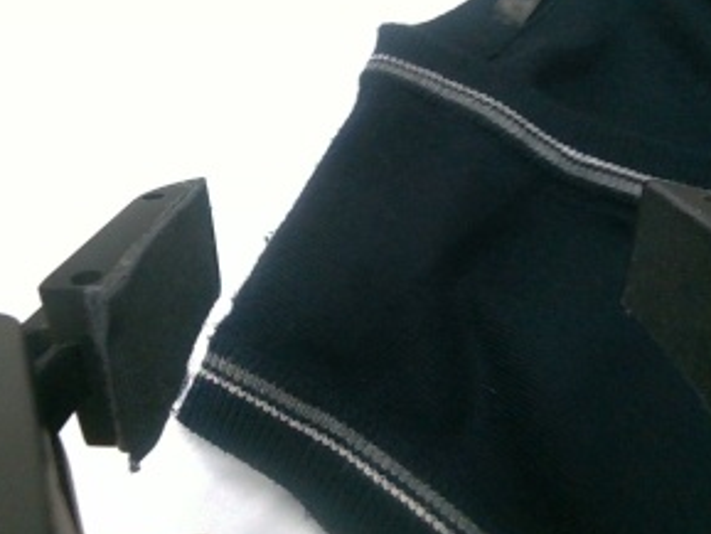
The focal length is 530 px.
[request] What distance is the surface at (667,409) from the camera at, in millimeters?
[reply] 145
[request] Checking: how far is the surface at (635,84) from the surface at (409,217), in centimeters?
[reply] 10.4
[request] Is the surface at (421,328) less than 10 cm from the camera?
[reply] no
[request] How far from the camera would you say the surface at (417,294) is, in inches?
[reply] 6.1
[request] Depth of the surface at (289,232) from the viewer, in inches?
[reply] 6.5
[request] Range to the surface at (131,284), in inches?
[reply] 3.1
